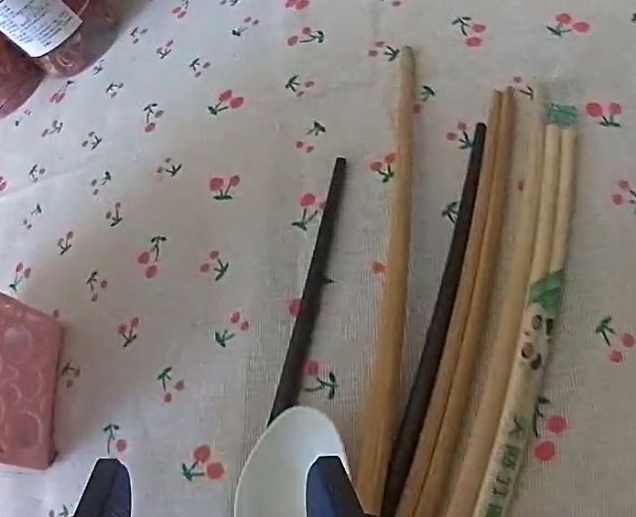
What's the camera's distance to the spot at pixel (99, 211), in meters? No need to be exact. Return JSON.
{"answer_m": 0.24}
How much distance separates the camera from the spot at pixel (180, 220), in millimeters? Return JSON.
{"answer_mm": 224}
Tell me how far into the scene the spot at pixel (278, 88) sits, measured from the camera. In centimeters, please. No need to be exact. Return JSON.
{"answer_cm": 23}
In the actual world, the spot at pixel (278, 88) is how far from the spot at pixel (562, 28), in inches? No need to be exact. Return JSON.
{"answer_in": 5}
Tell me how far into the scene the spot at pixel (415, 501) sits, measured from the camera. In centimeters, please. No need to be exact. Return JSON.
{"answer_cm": 15}
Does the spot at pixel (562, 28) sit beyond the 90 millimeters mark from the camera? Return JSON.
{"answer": true}
